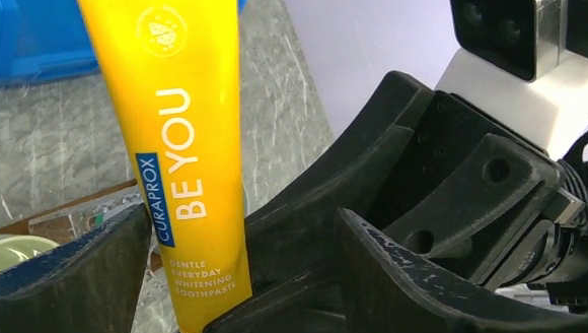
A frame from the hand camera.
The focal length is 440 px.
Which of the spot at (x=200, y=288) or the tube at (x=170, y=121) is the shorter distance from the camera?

tube at (x=170, y=121)

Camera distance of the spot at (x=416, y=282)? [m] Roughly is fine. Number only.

0.09

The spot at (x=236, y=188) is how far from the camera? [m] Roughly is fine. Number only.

0.14

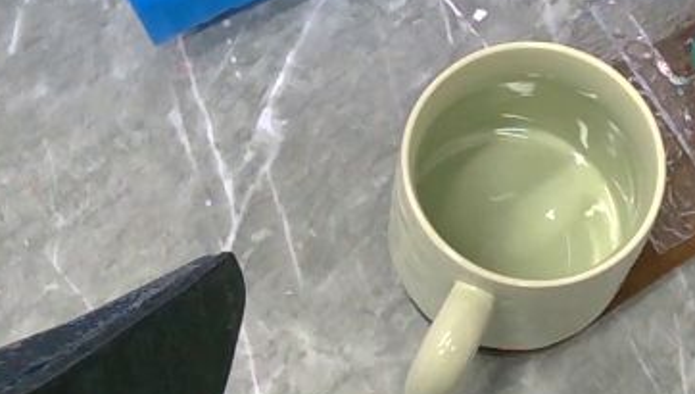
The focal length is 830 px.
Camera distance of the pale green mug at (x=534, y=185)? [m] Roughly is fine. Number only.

0.35

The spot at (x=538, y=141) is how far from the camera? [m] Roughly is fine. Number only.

0.34

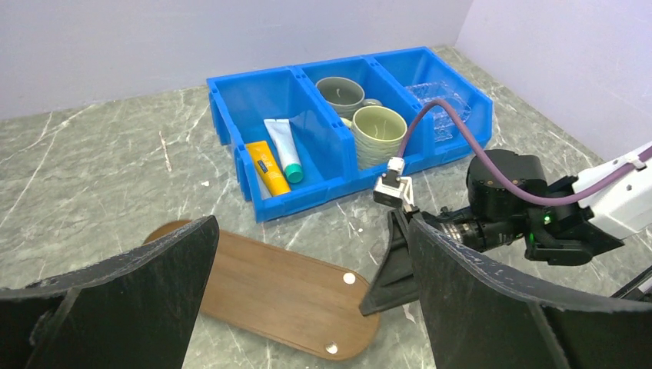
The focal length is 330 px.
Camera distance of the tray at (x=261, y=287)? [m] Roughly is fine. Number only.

0.40

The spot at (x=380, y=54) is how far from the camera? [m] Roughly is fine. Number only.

0.66

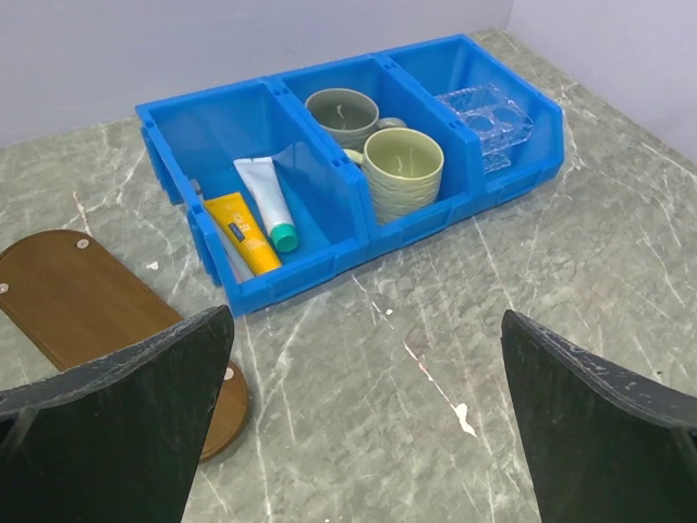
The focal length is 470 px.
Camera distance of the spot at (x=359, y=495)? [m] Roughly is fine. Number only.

0.39

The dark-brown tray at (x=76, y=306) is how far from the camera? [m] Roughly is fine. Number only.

0.46

